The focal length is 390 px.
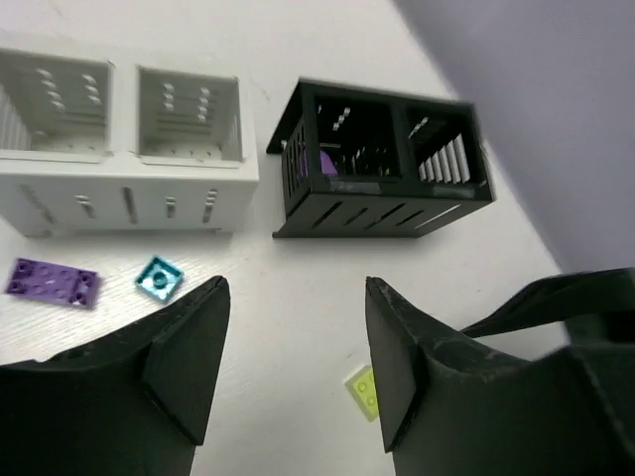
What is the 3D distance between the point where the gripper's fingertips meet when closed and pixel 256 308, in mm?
227

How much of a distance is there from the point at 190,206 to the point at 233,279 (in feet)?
0.333

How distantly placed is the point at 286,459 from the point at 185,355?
29.6cm

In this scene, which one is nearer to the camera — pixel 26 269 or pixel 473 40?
pixel 26 269

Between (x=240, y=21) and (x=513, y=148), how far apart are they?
40.8 centimetres

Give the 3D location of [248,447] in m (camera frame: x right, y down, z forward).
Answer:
(-0.053, 0.179, 0.336)

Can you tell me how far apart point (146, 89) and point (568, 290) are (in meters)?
0.312

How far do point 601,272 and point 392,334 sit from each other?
211 mm

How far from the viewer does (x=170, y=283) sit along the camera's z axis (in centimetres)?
34.6

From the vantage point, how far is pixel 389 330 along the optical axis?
10.2 cm

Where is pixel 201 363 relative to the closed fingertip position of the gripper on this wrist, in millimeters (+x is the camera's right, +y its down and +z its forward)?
(-26, 18, -37)

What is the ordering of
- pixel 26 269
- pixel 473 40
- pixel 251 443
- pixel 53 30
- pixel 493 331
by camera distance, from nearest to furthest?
1. pixel 493 331
2. pixel 26 269
3. pixel 251 443
4. pixel 53 30
5. pixel 473 40

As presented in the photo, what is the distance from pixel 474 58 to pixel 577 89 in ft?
0.479

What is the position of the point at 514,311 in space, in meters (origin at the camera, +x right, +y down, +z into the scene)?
(0.140, 0.048, 0.264)

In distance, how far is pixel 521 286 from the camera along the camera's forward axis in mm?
468

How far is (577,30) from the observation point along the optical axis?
44.3cm

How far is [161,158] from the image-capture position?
0.244 m

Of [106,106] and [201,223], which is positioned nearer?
[106,106]

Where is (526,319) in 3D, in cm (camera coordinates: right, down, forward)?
(14.3, 5.2, 25.6)

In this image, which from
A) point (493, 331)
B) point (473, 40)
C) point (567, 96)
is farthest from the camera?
point (473, 40)

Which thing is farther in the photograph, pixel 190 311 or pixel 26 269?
pixel 26 269

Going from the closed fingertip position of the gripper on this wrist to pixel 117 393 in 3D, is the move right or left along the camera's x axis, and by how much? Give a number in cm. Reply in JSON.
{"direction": "left", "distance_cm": 2.7}

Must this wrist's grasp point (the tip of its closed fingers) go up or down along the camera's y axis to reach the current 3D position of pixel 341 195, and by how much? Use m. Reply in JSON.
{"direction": "up", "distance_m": 0.049}

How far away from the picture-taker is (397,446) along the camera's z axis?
0.306ft

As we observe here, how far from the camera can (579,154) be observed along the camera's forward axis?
0.501 m

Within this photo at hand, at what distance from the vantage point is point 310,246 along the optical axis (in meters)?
0.399

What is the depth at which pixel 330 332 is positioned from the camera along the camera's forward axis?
38.3 cm
